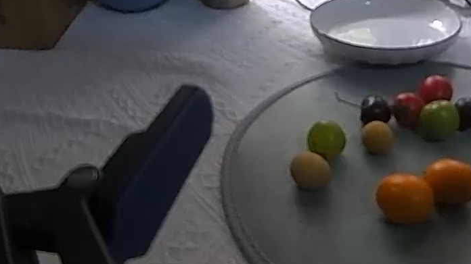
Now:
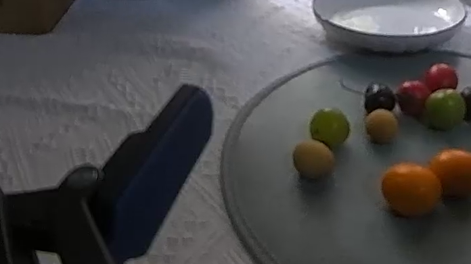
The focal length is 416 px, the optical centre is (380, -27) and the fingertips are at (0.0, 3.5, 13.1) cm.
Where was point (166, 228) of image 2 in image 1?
[167, 233]
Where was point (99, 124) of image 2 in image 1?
[102, 139]
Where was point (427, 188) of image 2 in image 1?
[420, 197]
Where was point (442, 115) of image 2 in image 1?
[436, 126]
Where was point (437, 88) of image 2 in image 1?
[431, 99]
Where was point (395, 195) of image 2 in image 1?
[389, 205]
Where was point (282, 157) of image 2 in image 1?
[280, 169]
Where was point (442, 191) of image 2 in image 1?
[436, 200]
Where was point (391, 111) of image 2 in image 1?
[386, 122]
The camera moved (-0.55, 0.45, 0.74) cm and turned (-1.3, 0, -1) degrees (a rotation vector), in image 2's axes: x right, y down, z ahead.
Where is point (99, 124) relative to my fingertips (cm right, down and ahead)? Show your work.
Match in image 1: (102, 139)
Lens distortion: too large to triangulate
Estimated depth ≈ 25.5 cm
Right of the camera ≈ -22.1 cm
Down from the camera ≈ 11.9 cm
From the fingertips = (right, down, depth) − fingertips = (-22.1, 11.9, 25.5) − (0.0, 3.5, 13.1) = (-22.1, 8.4, 12.4) cm
Is that point where the fingertips would close? no
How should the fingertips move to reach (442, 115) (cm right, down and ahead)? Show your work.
Match in image 1: (436, 126)
Lens distortion: small
Without the rotation = (436, 126) rotated by (1.3, 0, 1) degrees = (433, 116)
Shift in x = 433 − 442 = -9 px, too small to triangulate
Estimated depth ≈ 30.4 cm
Right of the camera ≈ 4.8 cm
Down from the camera ≈ 11.0 cm
From the fingertips = (right, down, depth) − fingertips = (4.8, 11.0, 30.4) − (0.0, 3.5, 13.1) = (4.8, 7.5, 17.3) cm
Is that point where the fingertips would close? no
